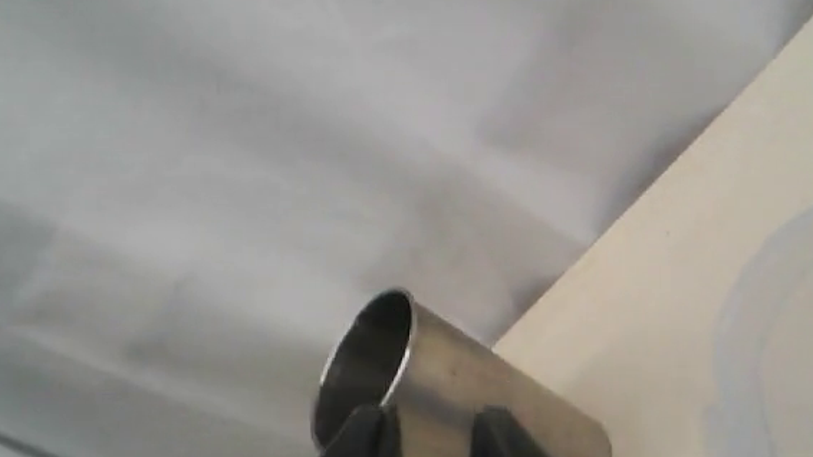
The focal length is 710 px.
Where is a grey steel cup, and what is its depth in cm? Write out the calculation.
Location: (381, 362)
Endpoints: (329, 360), (607, 437)
Span in pixels = √((607 - 329)² + (437 - 360)²) = 288 px
Physical span ≈ 15.8 cm
Depth = focal length × physical span / span in pixels = 710 × 15.8 / 288 = 39.0 cm
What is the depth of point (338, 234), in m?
0.479
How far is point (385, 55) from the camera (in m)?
0.413
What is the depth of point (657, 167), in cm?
48.0
